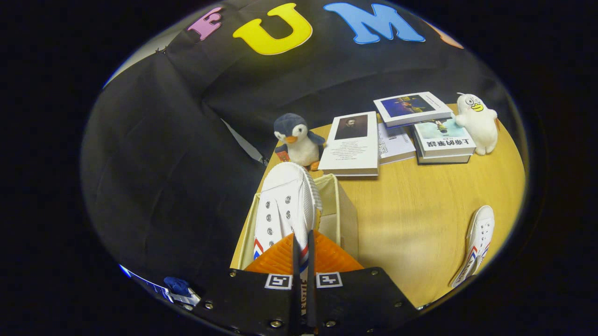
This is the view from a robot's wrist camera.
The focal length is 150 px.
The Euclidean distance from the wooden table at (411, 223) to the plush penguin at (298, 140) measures 410 millimetres.
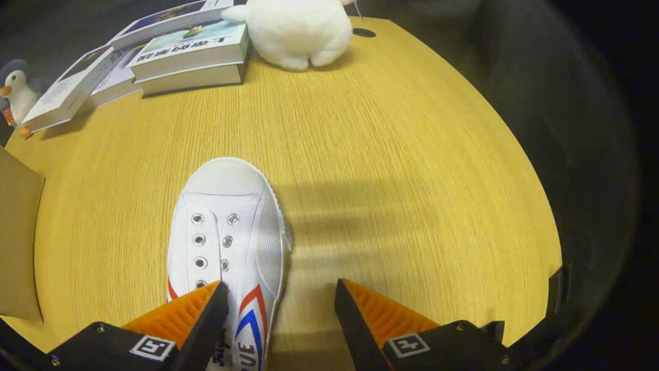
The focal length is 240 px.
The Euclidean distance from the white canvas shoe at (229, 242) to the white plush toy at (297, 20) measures 292 millimetres.
